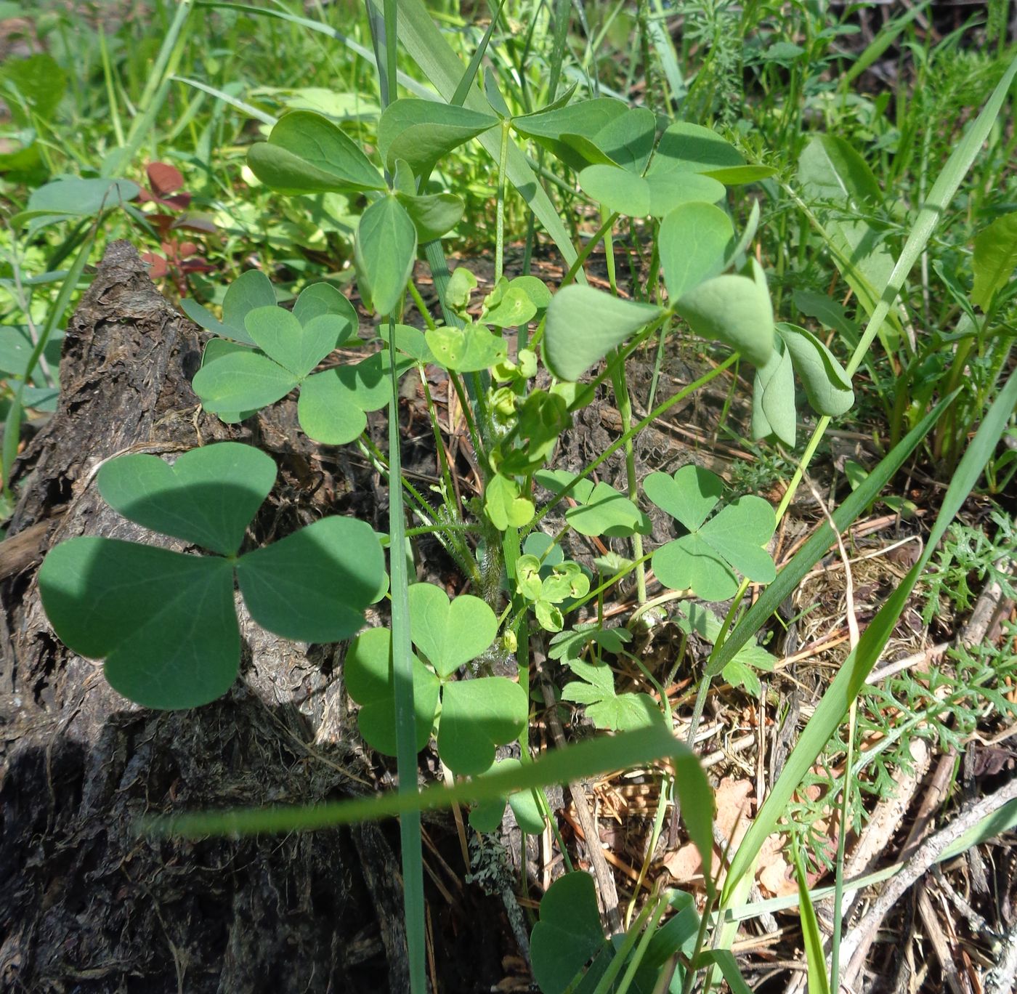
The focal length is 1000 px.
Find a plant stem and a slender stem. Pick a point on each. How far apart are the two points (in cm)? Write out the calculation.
Plant stem: at (500, 206), depth ≈ 17.0 cm
Slender stem: at (635, 431), depth ≈ 16.8 cm
Offset in the image plane ≈ 4.5 cm
Depth offset = 17.0 − 16.8 = 0.2 cm
Total distance = √(offset in the image plane² + depth offset²) = √(4.5² + 0.2²) = 4.5 cm
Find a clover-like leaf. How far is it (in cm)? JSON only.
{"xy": [195, 592], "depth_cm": 14.1}
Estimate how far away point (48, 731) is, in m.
0.160
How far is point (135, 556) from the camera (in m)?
0.141
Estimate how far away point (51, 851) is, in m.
0.151
